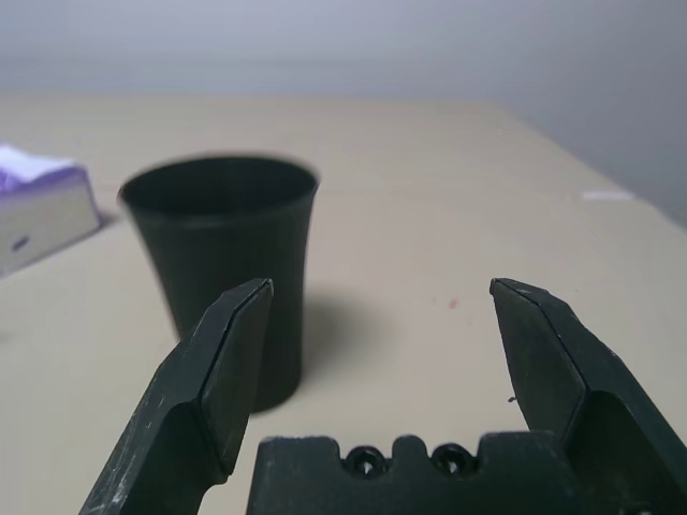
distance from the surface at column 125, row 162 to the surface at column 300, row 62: 0.54 m
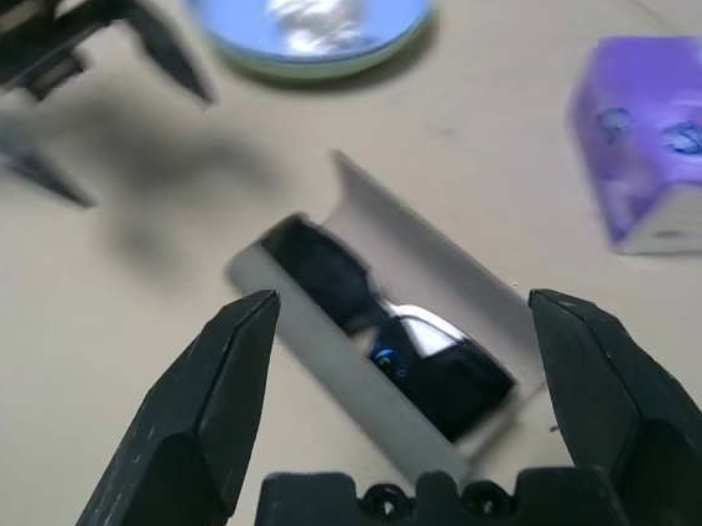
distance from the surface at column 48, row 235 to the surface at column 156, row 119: 0.11 m
